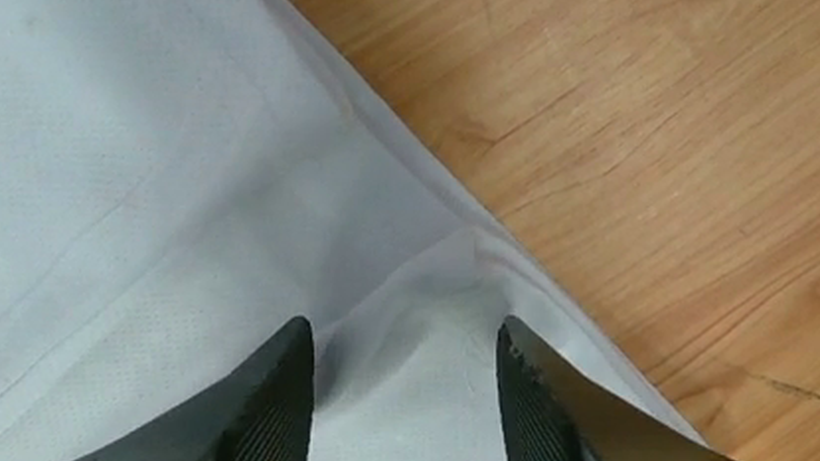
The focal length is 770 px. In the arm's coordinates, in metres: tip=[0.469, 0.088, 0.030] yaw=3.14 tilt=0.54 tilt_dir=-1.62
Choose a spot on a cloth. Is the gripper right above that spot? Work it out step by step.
Cloth: pixel (85, 161)
Where the gripper would land: (405, 328)
Error right in the picture ≈ -0.059 m
Error up in the picture ≈ 0.036 m
Picture right, in the arm's axes = (cos(yaw), sin(yaw)) = (cos(3.14), sin(3.14)) = (-1.000, 0.002)
Picture up, in the arm's axes = (-sin(yaw), cos(yaw)) = (-0.002, -1.000)
Move = error right · picture right + error up · picture up = -0.059 · (-1.000, 0.002) + 0.036 · (-0.002, -1.000) = (0.059, -0.036) m
New position = tip + move = (0.469, 0.088) + (0.059, -0.036) = (0.528, 0.052) m
Length of the move = √(0.059² + (-0.036)²) = 0.069 m
Lined up (within 0.02 m)? 0.069 ≥ 0.02, so no
